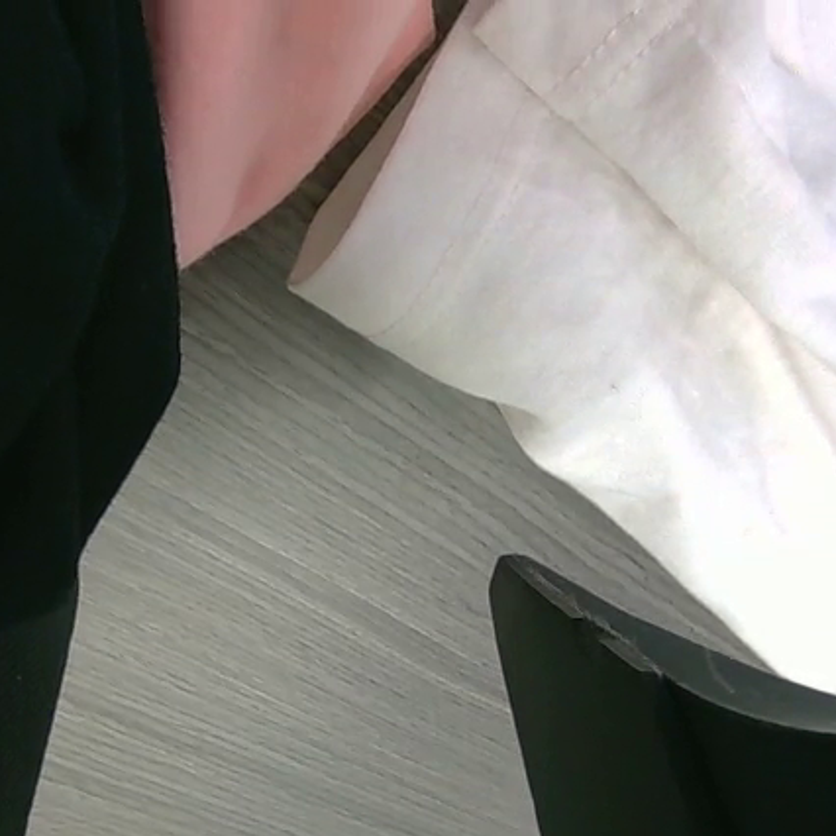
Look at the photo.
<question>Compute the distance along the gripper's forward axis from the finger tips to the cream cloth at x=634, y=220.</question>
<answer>About 2.9 inches.</answer>
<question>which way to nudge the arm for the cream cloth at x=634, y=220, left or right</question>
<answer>Right, no doubt.</answer>
